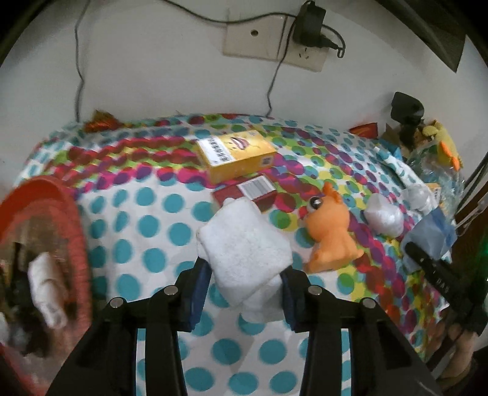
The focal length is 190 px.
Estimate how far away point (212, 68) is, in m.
0.24
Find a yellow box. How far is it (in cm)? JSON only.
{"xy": [236, 155], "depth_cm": 20.5}
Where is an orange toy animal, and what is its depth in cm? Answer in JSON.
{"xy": [331, 231], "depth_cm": 14.7}
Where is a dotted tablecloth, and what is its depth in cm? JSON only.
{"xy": [159, 231], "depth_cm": 17.2}
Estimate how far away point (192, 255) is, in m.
0.17
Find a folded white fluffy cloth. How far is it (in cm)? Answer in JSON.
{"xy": [244, 247], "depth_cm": 9.3}
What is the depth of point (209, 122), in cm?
28.9
